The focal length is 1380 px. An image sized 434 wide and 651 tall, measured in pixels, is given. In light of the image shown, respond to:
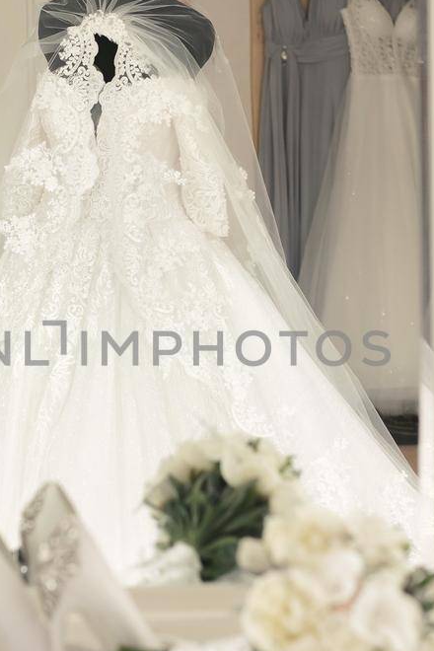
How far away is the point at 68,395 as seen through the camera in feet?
6.17

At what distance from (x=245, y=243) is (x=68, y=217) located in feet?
0.81

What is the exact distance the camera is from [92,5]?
6.20 feet

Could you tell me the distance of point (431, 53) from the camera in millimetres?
1985

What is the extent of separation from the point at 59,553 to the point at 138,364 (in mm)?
352

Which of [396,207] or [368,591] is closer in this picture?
[368,591]

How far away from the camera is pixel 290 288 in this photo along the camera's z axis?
1921mm

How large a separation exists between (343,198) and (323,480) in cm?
39

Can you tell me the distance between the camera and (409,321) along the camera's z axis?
1.96 meters

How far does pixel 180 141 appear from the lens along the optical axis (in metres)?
1.91

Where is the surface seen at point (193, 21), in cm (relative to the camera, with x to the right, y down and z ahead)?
(-3, -42, 191)

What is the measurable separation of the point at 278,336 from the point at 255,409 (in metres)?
0.11

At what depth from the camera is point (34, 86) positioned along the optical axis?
1.89 metres

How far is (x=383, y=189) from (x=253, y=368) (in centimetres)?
32

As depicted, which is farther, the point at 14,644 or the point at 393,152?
the point at 393,152

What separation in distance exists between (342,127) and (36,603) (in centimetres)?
78

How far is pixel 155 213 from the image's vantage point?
190 cm

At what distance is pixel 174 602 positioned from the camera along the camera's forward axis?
1.87 m

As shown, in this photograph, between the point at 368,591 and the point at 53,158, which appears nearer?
the point at 368,591

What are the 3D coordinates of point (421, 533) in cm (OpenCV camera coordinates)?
(29, 29, 194)

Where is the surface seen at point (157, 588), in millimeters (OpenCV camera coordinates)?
(-81, 358, 1870)
